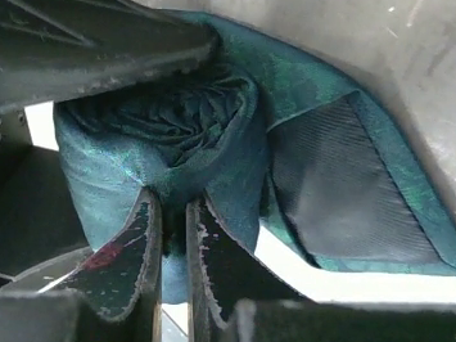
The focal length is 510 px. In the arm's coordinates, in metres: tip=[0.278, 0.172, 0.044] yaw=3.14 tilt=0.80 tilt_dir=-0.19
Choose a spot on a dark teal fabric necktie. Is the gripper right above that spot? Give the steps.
Dark teal fabric necktie: pixel (267, 130)
Going straight down, the gripper lands at: (255, 140)
Error right in the image ≈ 0.009 m
Error up in the image ≈ 0.016 m
Image right, in the arm's axes = (cos(yaw), sin(yaw)) = (cos(3.14), sin(3.14)) = (-1.000, 0.002)
Image up, in the arm's axes = (-sin(yaw), cos(yaw)) = (-0.002, -1.000)
Move = error right · image right + error up · image up = 0.009 · (-1.000, 0.002) + 0.016 · (-0.002, -1.000) = (-0.009, -0.016) m
Target = tip + move = (0.278, 0.172) + (-0.009, -0.016) = (0.269, 0.156) m
Distance to move = √((-0.009)² + (-0.016)²) = 0.018 m
Lined up (within 0.02 m)? 0.018 < 0.02, so yes
